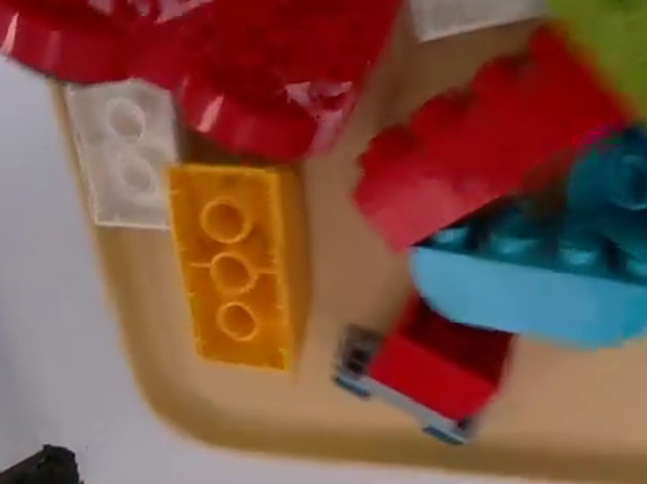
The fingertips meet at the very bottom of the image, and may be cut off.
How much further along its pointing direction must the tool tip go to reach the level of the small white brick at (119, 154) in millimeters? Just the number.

108

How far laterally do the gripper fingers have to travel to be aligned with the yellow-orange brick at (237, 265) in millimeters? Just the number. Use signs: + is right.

-43

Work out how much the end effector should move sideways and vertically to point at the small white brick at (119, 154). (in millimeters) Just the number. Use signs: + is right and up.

[-78, 18]

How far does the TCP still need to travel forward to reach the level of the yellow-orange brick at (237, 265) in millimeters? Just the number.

93

